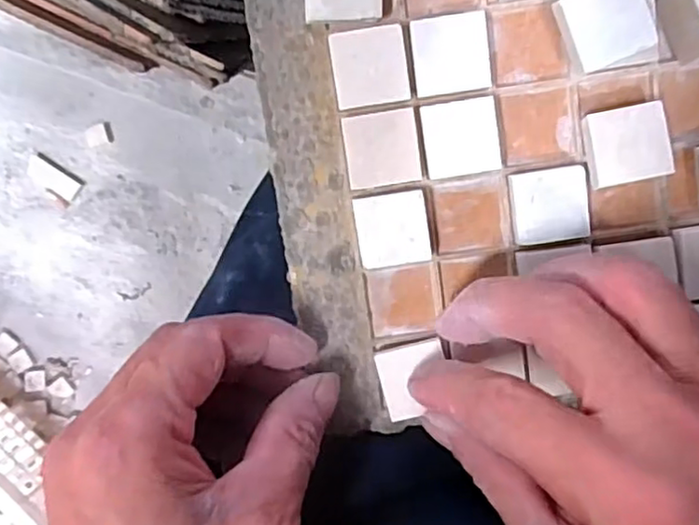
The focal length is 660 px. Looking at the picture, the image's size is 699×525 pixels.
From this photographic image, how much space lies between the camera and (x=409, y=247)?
234mm

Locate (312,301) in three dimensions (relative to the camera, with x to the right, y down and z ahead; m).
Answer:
(-0.014, 0.014, 0.245)

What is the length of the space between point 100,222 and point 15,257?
117 millimetres

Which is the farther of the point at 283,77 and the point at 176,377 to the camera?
the point at 283,77

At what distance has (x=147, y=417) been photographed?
18.1 cm

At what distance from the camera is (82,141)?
0.866 metres

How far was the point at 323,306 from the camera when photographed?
9.62 inches

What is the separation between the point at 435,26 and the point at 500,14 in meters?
0.025

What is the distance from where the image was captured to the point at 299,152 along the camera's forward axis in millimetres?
236

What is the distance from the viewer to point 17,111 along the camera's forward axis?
2.851ft

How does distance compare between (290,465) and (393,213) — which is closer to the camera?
(290,465)

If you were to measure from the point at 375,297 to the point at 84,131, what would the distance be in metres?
0.735

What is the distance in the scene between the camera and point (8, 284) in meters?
0.851

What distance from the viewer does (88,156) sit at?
0.865m

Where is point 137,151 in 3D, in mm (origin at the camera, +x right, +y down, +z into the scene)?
(-275, -144, 855)

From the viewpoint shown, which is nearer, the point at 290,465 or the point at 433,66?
the point at 290,465

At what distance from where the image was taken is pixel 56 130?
2.854 ft

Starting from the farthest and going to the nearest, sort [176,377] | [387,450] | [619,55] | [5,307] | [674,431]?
1. [5,307]
2. [387,450]
3. [619,55]
4. [176,377]
5. [674,431]

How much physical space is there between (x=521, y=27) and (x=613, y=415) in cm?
13.5

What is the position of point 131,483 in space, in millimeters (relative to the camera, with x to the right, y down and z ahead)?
(-56, 57, 171)

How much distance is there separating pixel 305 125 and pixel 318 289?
0.059 meters

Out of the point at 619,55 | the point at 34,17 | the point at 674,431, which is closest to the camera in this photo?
the point at 674,431
